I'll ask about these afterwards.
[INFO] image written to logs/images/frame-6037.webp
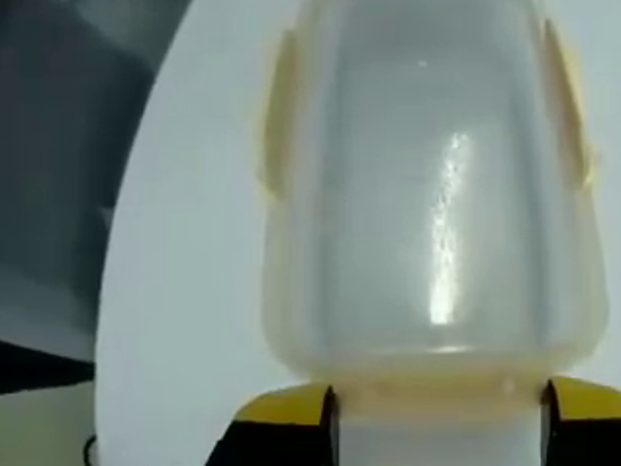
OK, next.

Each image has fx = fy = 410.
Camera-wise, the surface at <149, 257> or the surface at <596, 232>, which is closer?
The surface at <596, 232>
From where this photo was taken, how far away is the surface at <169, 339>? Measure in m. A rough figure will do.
0.22 meters
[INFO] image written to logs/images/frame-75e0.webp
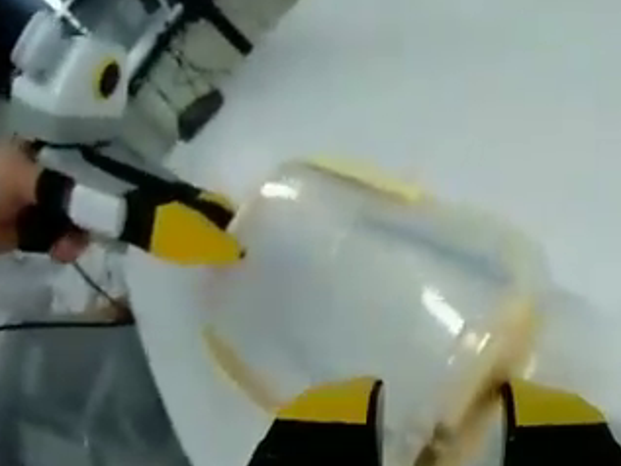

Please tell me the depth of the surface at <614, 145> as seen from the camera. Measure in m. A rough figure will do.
0.18 meters
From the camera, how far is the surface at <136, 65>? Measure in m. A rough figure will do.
0.69 meters
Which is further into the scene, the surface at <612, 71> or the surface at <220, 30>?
The surface at <220, 30>
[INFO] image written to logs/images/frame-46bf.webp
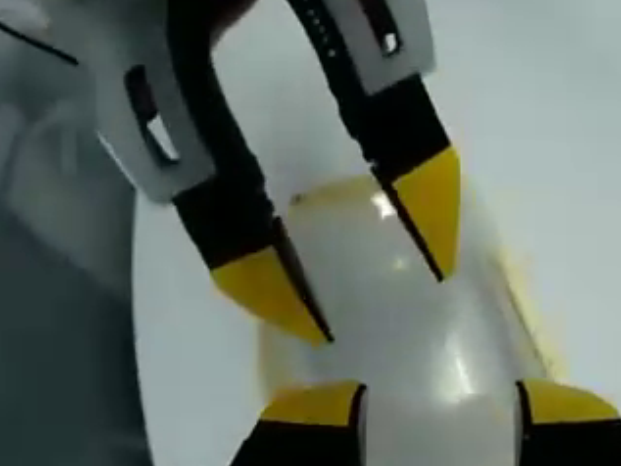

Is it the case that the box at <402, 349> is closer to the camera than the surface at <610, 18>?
Yes
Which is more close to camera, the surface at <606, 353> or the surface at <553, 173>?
The surface at <606, 353>
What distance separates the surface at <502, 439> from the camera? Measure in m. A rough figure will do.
0.19 meters
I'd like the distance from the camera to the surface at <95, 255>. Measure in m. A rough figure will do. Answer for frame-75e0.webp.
0.89 meters
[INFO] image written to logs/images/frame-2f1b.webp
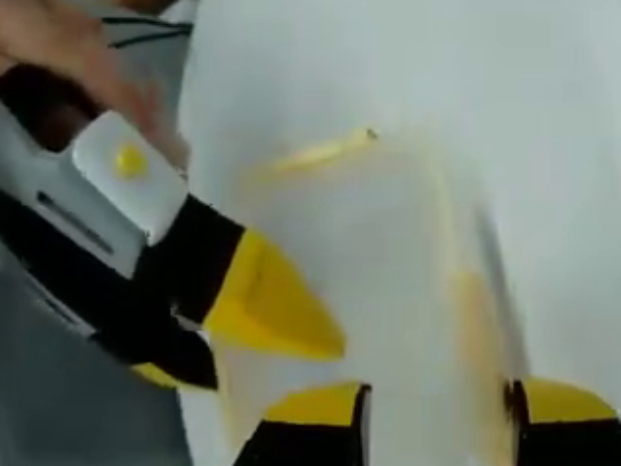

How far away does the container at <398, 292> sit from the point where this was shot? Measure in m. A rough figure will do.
0.21 meters
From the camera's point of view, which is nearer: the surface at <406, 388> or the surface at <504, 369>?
The surface at <504, 369>
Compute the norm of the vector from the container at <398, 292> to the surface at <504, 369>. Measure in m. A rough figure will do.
0.07 meters
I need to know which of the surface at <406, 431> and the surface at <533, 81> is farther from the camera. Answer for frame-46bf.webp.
The surface at <533, 81>
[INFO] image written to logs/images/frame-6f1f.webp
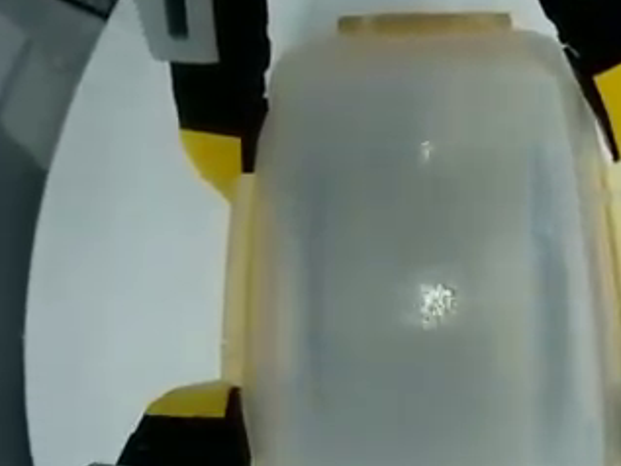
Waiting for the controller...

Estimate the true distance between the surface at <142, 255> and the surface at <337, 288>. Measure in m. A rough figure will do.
0.12 meters
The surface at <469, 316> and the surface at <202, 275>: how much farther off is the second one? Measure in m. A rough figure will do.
0.05 meters
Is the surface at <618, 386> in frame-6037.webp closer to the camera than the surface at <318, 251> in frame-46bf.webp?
Yes
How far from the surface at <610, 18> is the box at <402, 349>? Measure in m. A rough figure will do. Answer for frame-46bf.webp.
0.36 meters
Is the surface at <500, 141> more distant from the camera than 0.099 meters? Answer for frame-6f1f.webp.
Yes
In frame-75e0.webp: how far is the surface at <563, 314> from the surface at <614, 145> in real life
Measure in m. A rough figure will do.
0.10 meters
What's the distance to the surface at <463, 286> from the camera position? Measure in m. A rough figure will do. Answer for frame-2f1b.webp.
0.19 meters
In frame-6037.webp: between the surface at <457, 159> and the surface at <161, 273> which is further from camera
The surface at <161, 273>
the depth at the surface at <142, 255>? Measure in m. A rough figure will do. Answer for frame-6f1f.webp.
0.22 meters
